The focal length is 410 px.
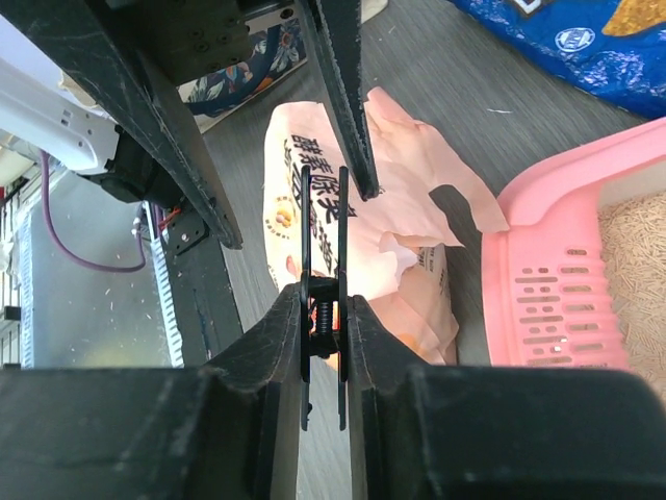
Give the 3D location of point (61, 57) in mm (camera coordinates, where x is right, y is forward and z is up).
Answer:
(-78, 115, 55)

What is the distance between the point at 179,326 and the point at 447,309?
1.237 ft

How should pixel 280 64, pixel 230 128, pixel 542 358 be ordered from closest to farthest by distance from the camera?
pixel 542 358
pixel 280 64
pixel 230 128

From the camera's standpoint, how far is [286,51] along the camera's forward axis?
1.704 feet

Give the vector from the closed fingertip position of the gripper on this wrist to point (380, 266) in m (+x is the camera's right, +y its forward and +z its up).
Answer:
(0.029, 0.081, 0.009)

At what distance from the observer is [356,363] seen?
0.08 metres

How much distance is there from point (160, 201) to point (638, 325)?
1.871 feet

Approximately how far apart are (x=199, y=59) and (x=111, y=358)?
0.58 m

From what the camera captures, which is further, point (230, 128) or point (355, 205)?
point (230, 128)

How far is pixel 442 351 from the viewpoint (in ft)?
1.13

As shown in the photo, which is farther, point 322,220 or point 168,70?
point 322,220

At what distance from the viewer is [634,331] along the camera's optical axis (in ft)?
1.00

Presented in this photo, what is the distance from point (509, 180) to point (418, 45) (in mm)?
206

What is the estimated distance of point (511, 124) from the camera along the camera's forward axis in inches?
15.59

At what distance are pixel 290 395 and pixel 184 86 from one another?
482 millimetres

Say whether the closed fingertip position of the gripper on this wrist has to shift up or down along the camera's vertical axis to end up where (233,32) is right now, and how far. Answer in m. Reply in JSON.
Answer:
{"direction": "up", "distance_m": 0.105}

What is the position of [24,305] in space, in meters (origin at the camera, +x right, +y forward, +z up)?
(-0.606, 0.788, -0.110)

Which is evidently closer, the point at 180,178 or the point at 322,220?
the point at 180,178

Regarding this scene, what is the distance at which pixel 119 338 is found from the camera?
2.022ft

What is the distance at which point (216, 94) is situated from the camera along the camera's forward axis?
0.50 m

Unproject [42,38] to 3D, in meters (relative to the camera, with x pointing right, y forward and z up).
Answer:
(-0.080, 0.111, 0.058)

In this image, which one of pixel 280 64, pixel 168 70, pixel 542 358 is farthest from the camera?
pixel 280 64

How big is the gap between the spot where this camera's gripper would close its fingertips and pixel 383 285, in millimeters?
81

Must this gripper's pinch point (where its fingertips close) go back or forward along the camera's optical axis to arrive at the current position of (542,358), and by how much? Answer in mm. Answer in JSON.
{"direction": "forward", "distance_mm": 104}

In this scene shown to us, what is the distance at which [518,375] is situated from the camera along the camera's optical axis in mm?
34

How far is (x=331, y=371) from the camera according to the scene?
430 mm

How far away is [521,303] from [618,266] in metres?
0.12
